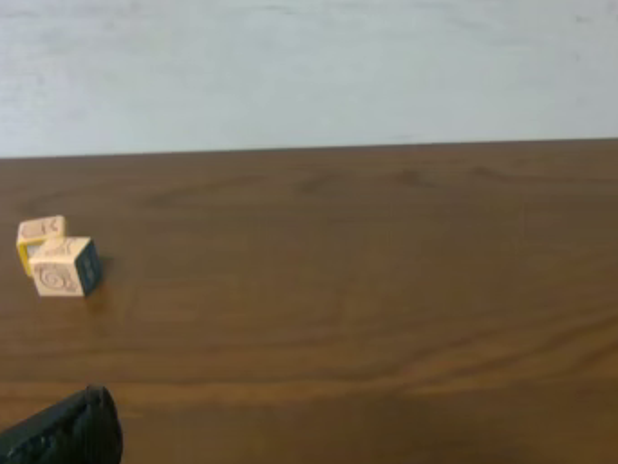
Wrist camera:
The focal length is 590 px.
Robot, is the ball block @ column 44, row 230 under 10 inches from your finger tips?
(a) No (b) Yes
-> a
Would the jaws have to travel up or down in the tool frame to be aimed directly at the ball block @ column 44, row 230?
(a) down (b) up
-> a
